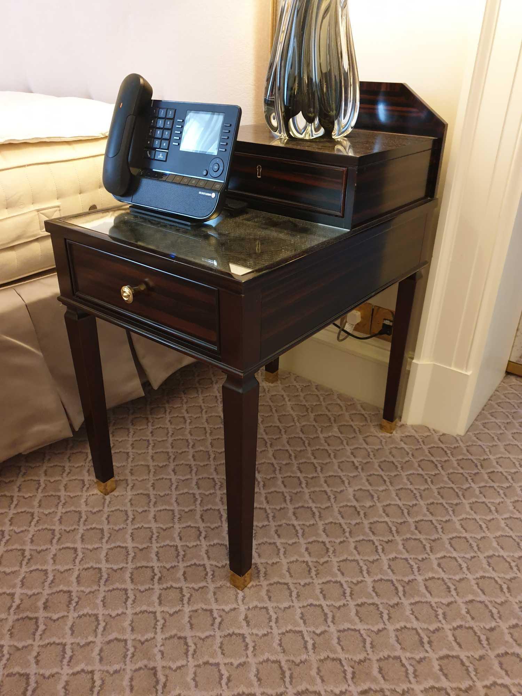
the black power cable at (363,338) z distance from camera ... 1.91 m
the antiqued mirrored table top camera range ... 1.26 m
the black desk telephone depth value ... 1.31 m
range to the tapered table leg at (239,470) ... 1.27 m
